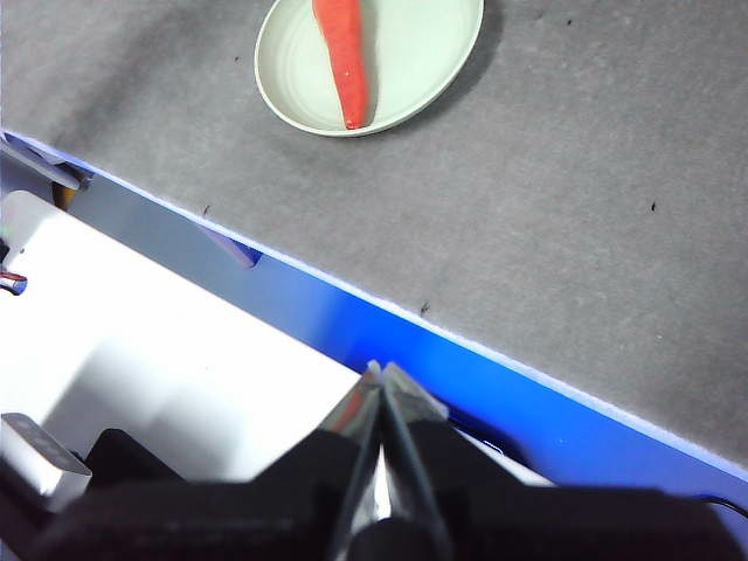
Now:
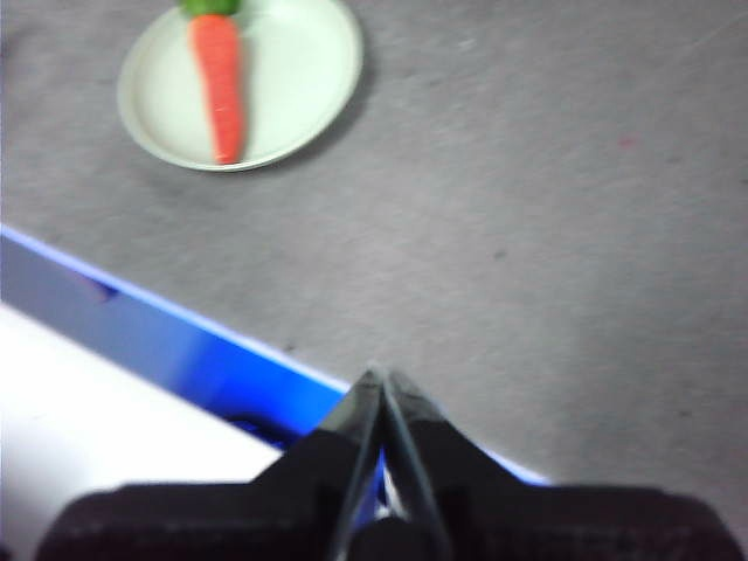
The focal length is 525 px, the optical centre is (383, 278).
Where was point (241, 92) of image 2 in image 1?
[367, 54]
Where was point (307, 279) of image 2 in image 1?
[440, 240]
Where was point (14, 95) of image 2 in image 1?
[162, 78]
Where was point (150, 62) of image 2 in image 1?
[279, 34]
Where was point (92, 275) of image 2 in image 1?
[241, 241]
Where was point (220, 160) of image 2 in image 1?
[348, 125]
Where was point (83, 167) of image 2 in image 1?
[226, 142]
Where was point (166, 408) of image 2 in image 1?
[312, 365]
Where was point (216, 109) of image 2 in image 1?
[345, 73]
